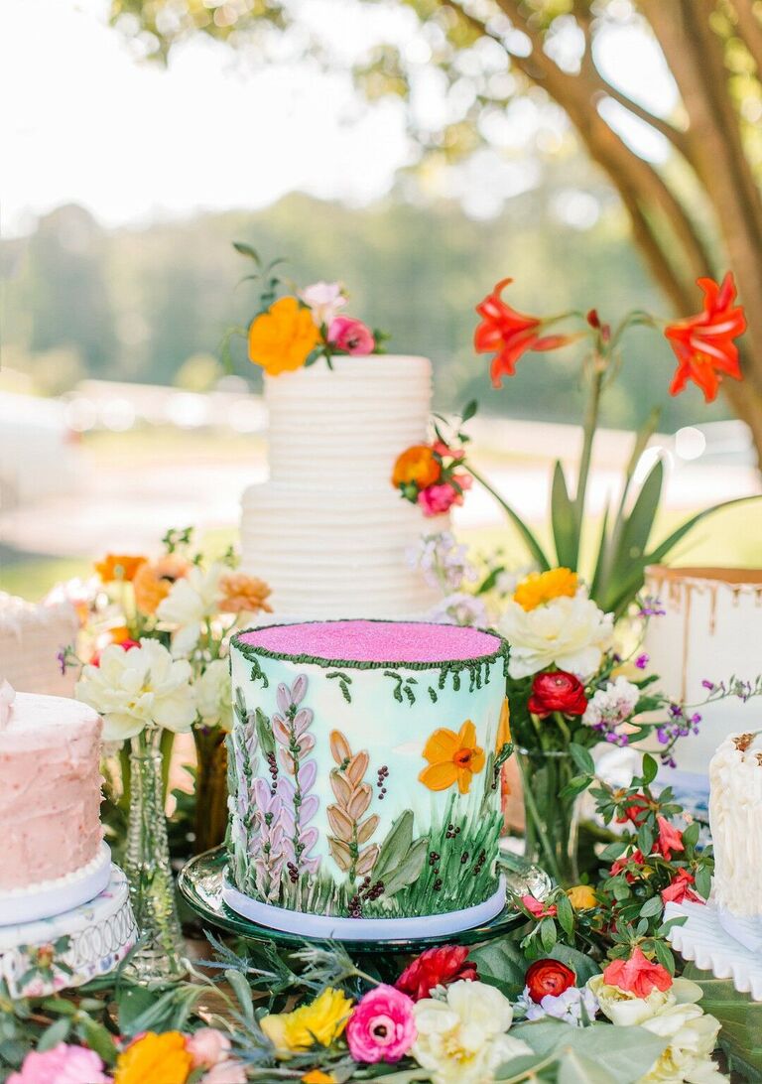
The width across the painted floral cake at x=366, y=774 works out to 0.6 feet.
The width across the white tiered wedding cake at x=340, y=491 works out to 0.7 feet.
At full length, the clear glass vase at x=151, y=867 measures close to 0.6 feet.
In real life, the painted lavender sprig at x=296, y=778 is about 0.5 feet long.
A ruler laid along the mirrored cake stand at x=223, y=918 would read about 0.9 feet.
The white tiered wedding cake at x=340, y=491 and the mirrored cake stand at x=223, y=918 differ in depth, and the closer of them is the mirrored cake stand.
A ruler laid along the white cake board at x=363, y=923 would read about 0.6 feet.
